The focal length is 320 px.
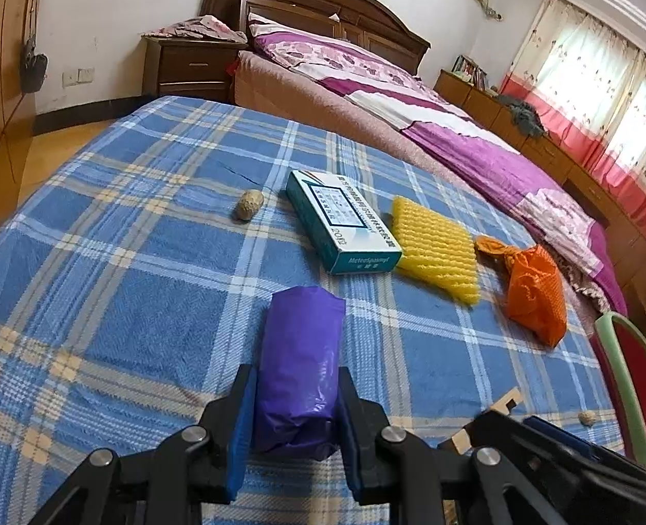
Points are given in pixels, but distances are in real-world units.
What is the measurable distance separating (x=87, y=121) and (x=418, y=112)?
1.701m

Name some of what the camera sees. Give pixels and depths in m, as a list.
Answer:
- rolled purple plastic trash bag (298, 370): 0.104 m

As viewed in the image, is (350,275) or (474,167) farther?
(474,167)

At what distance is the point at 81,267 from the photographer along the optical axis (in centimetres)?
12.7

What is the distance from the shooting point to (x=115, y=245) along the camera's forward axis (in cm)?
14.6

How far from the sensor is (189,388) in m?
0.110

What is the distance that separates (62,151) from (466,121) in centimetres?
232.2

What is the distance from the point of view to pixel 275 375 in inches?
4.08

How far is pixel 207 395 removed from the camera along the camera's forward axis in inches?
4.39

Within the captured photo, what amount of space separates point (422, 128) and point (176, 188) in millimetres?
938

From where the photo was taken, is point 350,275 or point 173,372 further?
point 350,275

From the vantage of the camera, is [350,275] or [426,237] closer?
[350,275]

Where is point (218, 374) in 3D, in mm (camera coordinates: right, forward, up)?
(-43, 120, -46)

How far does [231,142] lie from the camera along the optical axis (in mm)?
272

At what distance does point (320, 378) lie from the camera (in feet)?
0.338

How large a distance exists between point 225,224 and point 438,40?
3.464m

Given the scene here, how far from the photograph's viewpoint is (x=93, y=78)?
3.728ft

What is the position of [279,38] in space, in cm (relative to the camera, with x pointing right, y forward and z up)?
(-20.1, 137.1, 120.6)
